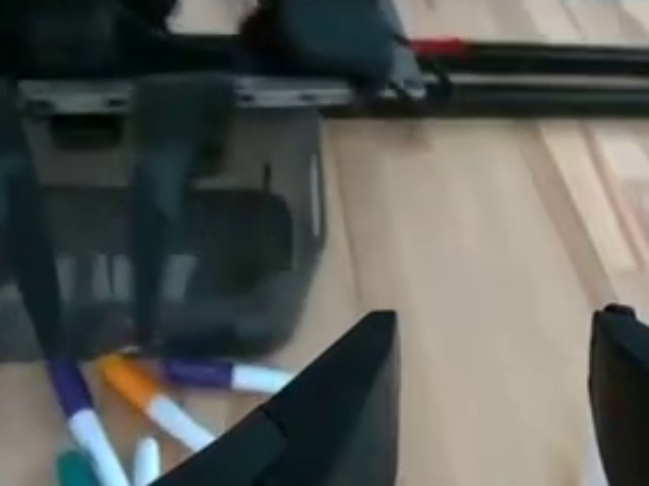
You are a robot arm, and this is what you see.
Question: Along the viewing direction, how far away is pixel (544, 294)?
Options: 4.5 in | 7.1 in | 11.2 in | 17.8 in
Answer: 17.8 in

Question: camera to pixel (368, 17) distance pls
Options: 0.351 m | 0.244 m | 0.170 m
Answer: 0.244 m

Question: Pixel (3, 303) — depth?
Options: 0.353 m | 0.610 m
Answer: 0.353 m

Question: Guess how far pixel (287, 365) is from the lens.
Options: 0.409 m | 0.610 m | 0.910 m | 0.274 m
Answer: 0.409 m

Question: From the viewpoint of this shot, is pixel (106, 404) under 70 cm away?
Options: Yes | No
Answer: Yes

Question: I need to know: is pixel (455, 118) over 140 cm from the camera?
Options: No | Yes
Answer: No

